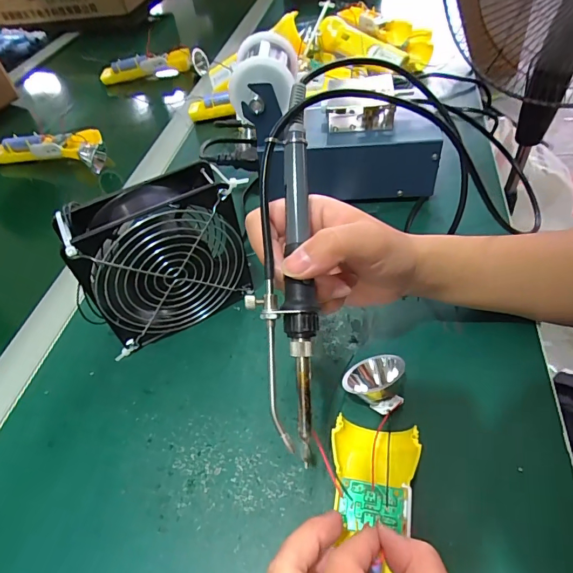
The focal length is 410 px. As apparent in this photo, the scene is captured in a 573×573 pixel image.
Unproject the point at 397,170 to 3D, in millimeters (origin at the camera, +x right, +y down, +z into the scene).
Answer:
(111, -116, 411)

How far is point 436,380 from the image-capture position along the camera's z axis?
0.305 meters

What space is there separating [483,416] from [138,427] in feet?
0.808

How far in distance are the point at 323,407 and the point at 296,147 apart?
0.182m

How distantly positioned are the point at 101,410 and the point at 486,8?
0.640 metres

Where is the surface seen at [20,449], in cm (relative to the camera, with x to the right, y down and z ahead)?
(-19.5, 12.0, 30.1)

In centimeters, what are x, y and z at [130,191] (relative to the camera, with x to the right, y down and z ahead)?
(-11.2, -6.8, 29.6)

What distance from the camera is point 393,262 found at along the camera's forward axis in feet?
0.784

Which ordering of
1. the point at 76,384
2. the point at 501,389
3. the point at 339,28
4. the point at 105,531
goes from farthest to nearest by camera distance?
the point at 339,28, the point at 76,384, the point at 501,389, the point at 105,531

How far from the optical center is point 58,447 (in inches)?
11.81

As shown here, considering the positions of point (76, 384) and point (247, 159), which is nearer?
point (76, 384)

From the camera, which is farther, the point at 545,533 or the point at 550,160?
the point at 550,160

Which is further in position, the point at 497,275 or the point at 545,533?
the point at 497,275

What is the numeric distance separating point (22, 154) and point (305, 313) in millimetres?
554

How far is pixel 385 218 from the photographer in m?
0.436

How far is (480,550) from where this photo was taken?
9.30 inches

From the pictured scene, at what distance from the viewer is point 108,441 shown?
29.9cm

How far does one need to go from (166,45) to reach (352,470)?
1198 millimetres

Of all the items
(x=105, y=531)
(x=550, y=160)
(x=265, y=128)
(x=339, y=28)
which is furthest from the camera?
(x=550, y=160)

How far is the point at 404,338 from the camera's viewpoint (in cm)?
33.1

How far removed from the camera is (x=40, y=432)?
1.013ft

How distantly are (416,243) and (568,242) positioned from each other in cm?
13.8

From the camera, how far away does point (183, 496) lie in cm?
26.9
